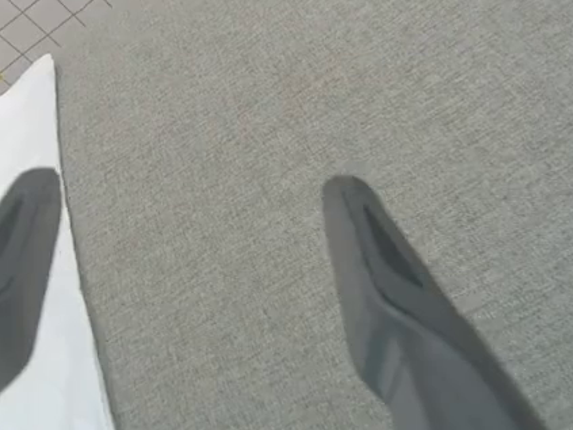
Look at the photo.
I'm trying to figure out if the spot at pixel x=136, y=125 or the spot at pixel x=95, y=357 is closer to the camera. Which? The spot at pixel x=95, y=357.
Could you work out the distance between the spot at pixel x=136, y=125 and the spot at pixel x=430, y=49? 13.3 cm.
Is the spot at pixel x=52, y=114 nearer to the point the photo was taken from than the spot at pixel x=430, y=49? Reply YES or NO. NO.
